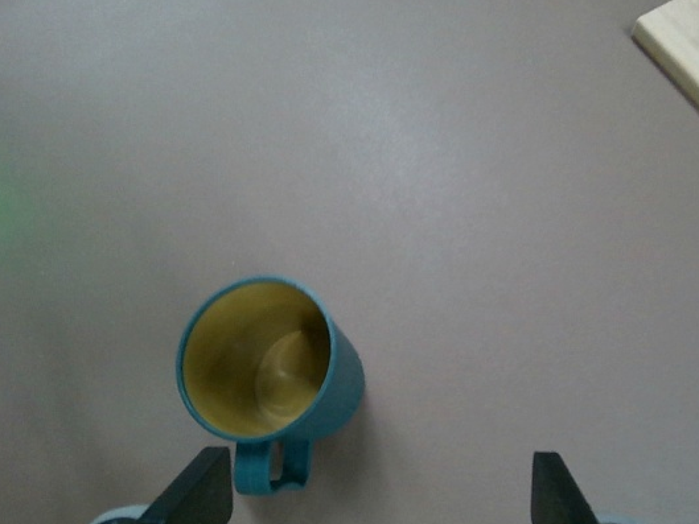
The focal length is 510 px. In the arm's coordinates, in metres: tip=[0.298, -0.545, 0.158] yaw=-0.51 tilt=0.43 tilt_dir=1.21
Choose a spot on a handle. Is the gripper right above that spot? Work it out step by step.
Handle: at (254, 457)
Going straight down, the gripper lands at: (420, 472)
Error right in the picture ≈ -0.075 m
Error up in the picture ≈ 0.009 m
Picture right, in the arm's axes = (cos(yaw), sin(yaw)) = (cos(-0.51), sin(-0.51)) = (0.873, -0.488)
Picture up, in the arm's axes = (-sin(yaw), cos(yaw)) = (0.488, 0.873)
Move = error right × picture right + error up × picture up = -0.075 × (0.873, -0.488) + 0.009 × (0.488, 0.873) = (-0.061, 0.044) m
Goal = tip + move = (0.298, -0.545) + (-0.061, 0.044) = (0.237, -0.501) m
Length of the move = √((-0.061)² + 0.044²) = 0.075 m
Lined up (within 0.02 m)? 0.075 ≥ 0.02, so no
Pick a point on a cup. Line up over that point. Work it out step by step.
Cup: at (268, 368)
Going straight down, the gripper lands at: (420, 472)
Error right in the picture ≈ -0.102 m
Error up in the picture ≈ 0.068 m
Picture right, in the arm's axes = (cos(yaw), sin(yaw)) = (cos(-0.51), sin(-0.51)) = (0.873, -0.488)
Picture up, in the arm's axes = (-sin(yaw), cos(yaw)) = (0.488, 0.873)
Move = error right × picture right + error up × picture up = -0.102 × (0.873, -0.488) + 0.068 × (0.488, 0.873) = (-0.056, 0.109) m
Goal = tip + move = (0.298, -0.545) + (-0.056, 0.109) = (0.242, -0.436) m
Length of the move = √((-0.056)² + 0.109²) = 0.123 m
Already lined up (within 0.02 m)? 0.123 ≥ 0.02, so no
